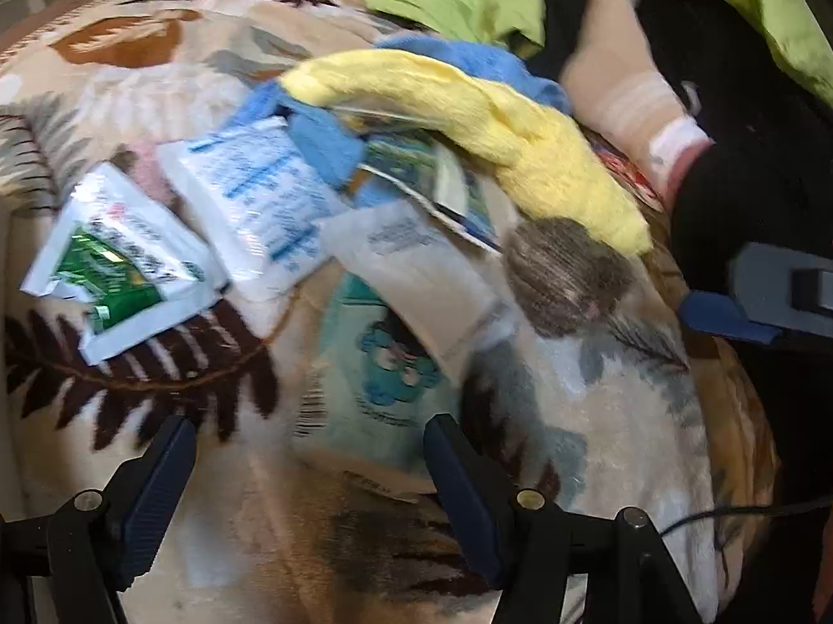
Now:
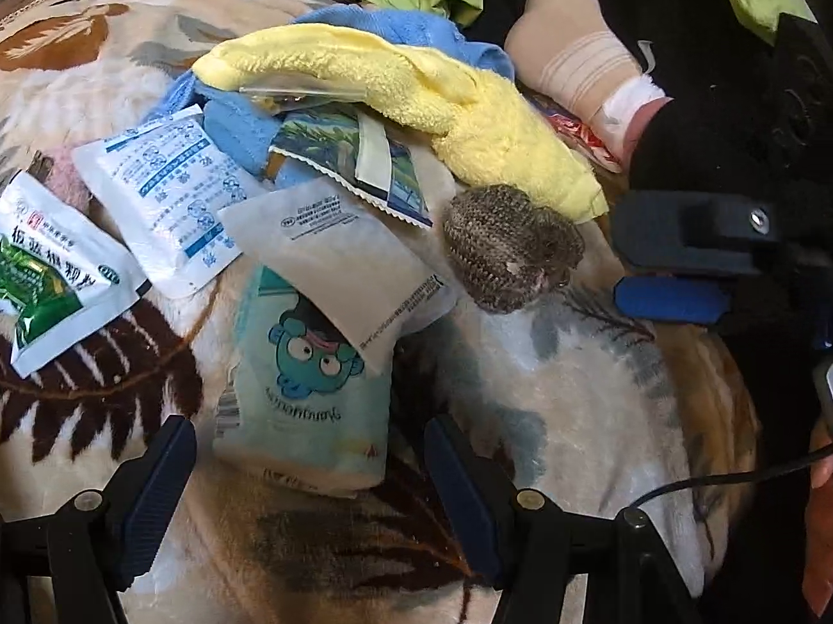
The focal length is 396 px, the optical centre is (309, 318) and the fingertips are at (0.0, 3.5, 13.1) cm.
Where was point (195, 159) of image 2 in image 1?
[285, 169]
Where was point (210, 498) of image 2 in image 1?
[286, 495]
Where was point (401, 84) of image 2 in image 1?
[478, 116]
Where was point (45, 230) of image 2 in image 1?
[127, 222]
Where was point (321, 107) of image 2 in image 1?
[403, 131]
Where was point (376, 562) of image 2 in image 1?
[429, 566]
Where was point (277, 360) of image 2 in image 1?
[366, 368]
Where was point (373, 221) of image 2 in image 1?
[447, 244]
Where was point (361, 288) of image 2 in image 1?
[440, 305]
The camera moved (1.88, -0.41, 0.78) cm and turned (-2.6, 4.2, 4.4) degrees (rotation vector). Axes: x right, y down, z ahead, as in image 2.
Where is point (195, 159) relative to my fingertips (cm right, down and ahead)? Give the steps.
Same point in image 1: (285, 169)
Lens distortion: too large to triangulate
Estimated depth ≈ 14.7 cm
Right of the camera ≈ -4.6 cm
Down from the camera ≈ -6.4 cm
Offset = (right, down, depth) - fingertips = (-4.6, -6.4, 14.7) - (0.0, 3.5, 13.1) = (-4.6, -9.9, 1.6) cm
Between the fingers? no
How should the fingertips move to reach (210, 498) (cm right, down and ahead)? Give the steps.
Same point in image 1: (286, 495)
Lens distortion: too large to triangulate
Estimated depth ≈ 11.3 cm
Right of the camera ≈ -3.1 cm
Down from the camera ≈ 5.7 cm
Offset = (right, down, depth) - fingertips = (-3.1, 5.7, 11.3) - (0.0, 3.5, 13.1) = (-3.1, 2.2, -1.8) cm
Between the fingers? maybe
